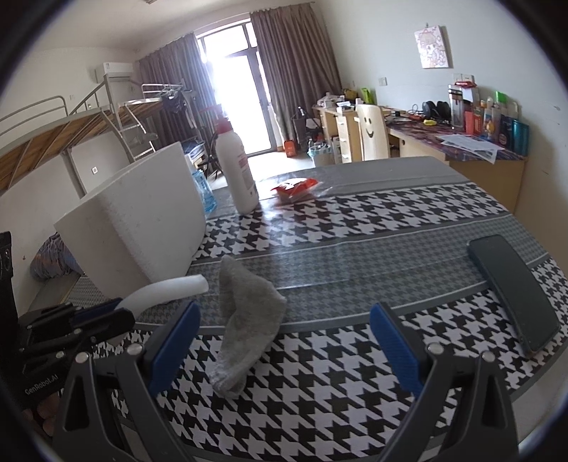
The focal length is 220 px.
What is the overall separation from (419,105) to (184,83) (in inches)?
139.42

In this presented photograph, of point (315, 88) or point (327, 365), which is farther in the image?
point (315, 88)

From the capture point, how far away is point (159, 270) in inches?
8.90

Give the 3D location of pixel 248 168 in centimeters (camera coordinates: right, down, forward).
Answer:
(-6.3, -12.7, 35.9)

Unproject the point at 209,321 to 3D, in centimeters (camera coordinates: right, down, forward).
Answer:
(-7.9, 8.4, 21.0)

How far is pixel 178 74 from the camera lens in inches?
101.72

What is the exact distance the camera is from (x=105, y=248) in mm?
186

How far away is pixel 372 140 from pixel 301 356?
1.15 m

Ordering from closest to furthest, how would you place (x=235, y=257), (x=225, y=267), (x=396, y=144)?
1. (x=225, y=267)
2. (x=235, y=257)
3. (x=396, y=144)

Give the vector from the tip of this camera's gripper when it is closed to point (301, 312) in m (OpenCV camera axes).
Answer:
(0.015, 0.030, 0.069)

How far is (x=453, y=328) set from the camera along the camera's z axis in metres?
0.14

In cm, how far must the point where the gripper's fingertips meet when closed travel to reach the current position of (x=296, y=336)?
7.0

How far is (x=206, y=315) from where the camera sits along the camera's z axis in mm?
219

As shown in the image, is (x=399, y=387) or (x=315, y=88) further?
(x=315, y=88)

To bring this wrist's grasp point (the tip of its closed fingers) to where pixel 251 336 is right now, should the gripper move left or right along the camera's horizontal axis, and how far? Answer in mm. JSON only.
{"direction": "left", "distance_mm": 29}

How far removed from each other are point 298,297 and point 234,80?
4.02 m

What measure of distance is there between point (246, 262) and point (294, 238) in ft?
0.24

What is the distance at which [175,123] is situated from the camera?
3.13 metres

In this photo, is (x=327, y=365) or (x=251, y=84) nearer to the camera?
(x=327, y=365)

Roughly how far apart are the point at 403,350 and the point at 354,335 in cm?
10.1

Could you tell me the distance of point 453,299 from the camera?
0.16 metres

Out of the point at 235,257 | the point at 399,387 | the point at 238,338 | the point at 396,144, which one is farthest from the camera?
the point at 396,144

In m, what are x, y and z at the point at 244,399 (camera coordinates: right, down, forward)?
(-0.032, 0.126, 0.139)

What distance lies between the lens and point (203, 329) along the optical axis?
8.00 inches

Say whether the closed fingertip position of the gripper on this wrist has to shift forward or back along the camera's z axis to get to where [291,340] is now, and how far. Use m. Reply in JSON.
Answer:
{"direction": "forward", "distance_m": 0.048}

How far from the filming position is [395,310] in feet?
0.57

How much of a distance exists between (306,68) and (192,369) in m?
3.91
